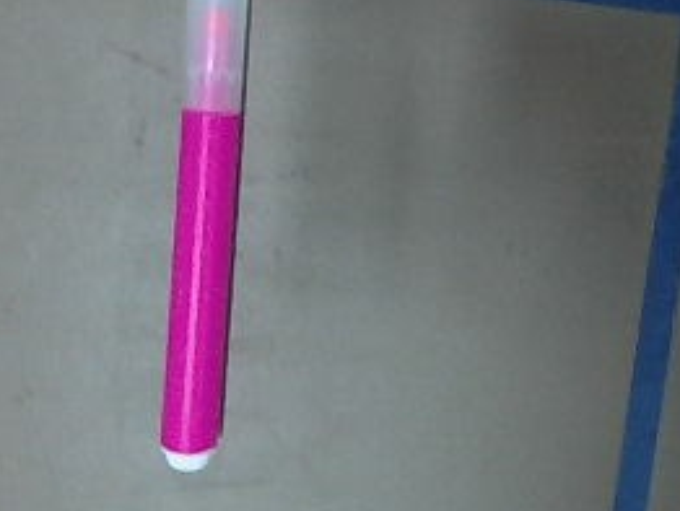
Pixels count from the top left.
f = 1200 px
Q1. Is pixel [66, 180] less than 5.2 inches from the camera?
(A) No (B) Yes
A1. (A) No

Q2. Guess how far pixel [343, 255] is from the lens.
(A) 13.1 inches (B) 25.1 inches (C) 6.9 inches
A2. (A) 13.1 inches

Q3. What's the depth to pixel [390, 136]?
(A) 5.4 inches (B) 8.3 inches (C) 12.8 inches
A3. (C) 12.8 inches

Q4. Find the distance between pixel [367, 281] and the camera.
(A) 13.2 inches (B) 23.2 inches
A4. (A) 13.2 inches

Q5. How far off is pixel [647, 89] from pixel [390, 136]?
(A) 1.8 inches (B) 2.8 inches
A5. (B) 2.8 inches

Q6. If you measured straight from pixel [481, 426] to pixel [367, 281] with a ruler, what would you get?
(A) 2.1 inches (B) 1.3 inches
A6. (A) 2.1 inches

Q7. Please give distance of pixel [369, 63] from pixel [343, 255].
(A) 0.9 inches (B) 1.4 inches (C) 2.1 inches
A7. (C) 2.1 inches

